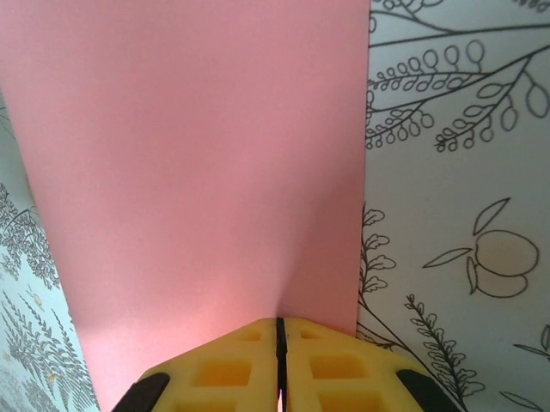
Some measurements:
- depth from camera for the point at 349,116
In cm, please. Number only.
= 6.4
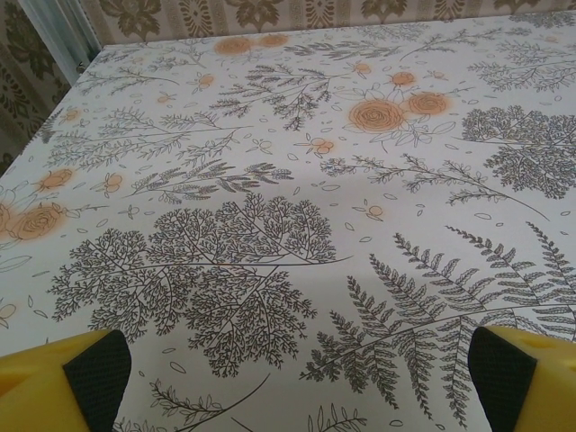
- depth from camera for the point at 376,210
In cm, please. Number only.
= 20.5
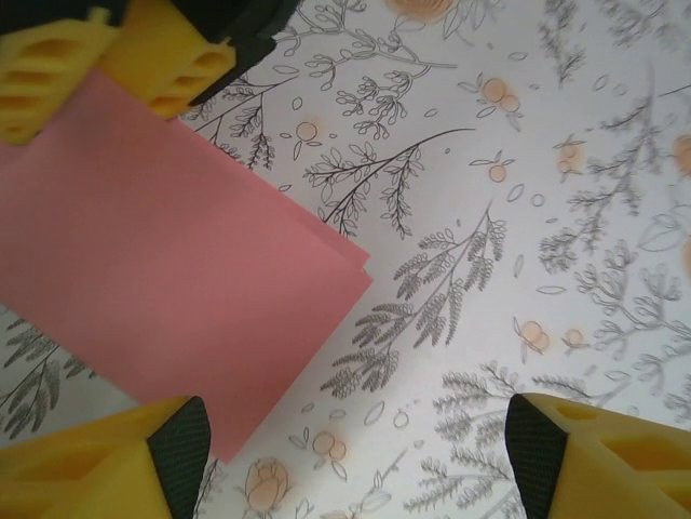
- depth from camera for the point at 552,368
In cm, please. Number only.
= 18.3
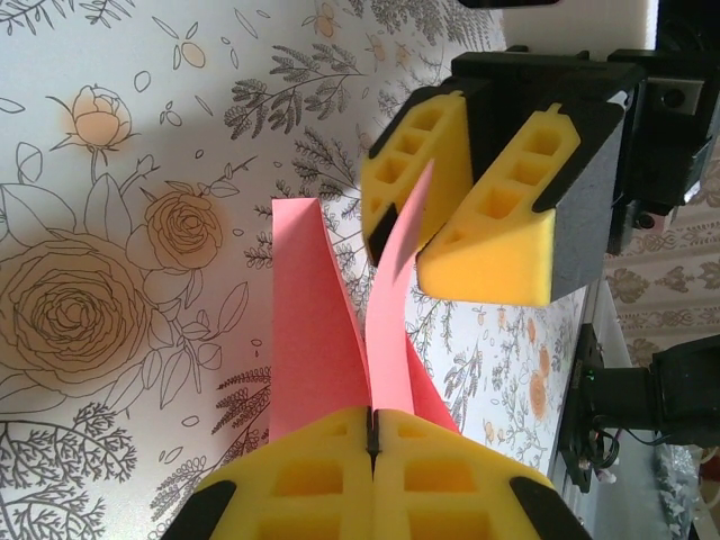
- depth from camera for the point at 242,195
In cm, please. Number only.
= 16.4
